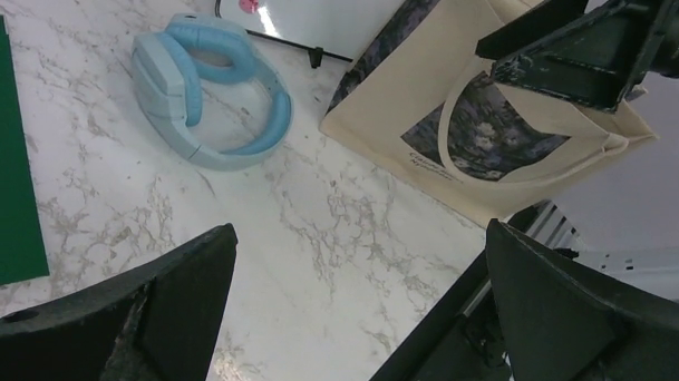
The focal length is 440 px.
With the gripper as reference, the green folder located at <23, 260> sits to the left.
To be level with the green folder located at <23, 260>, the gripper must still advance 11.5cm.
